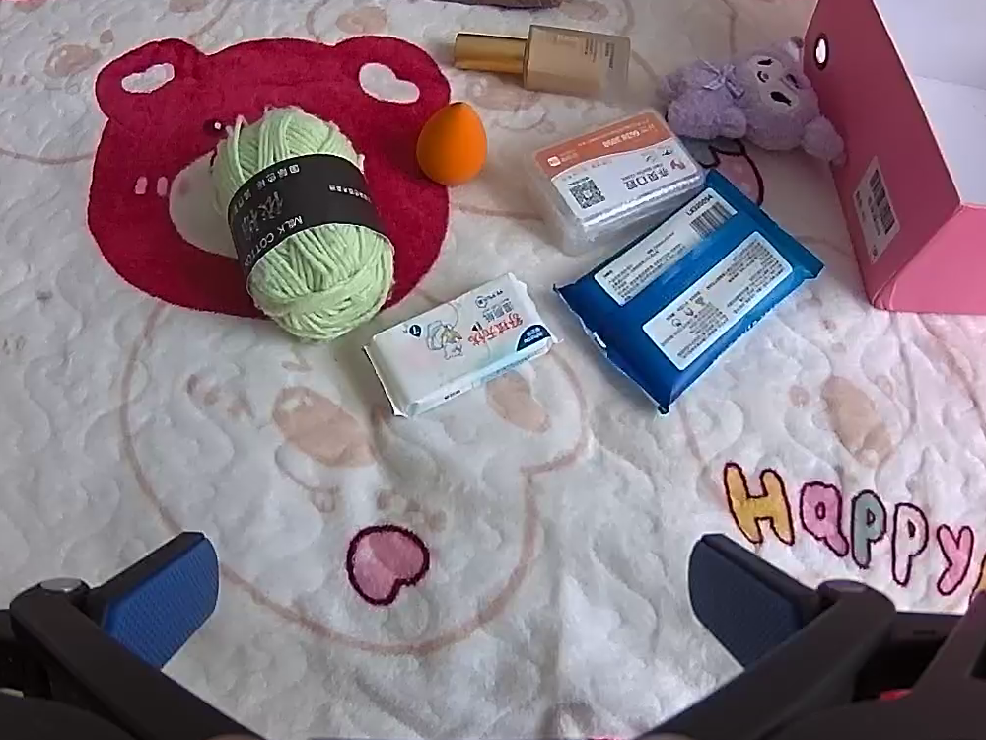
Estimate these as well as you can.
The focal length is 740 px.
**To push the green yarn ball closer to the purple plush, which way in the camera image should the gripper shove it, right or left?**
Right

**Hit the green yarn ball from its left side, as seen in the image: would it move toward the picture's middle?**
Yes

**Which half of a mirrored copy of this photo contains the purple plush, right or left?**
Left

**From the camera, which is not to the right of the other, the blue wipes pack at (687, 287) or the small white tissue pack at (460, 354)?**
The small white tissue pack

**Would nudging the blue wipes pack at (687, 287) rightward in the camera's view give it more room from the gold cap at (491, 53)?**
Yes

